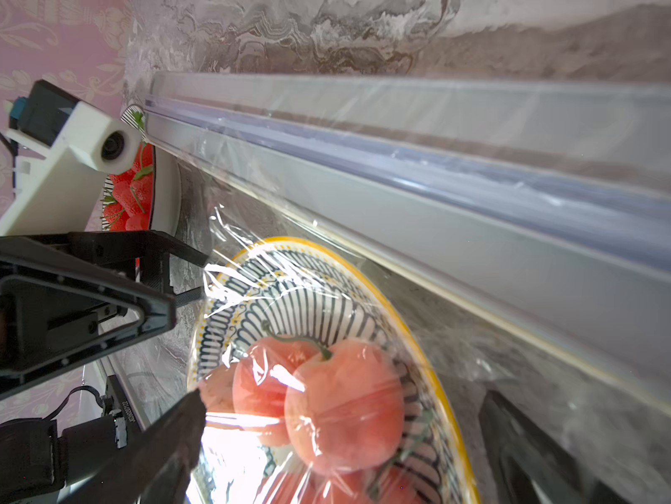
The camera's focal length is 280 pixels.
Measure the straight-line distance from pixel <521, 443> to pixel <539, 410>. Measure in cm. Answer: 4.8 cm
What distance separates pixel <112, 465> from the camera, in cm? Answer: 6.8 cm
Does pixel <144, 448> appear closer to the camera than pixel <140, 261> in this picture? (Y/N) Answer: Y
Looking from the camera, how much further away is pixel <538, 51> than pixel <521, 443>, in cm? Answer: 3.8 cm
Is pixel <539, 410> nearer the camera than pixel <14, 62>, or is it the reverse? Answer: pixel <539, 410>
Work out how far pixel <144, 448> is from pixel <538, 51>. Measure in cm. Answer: 18.1 cm
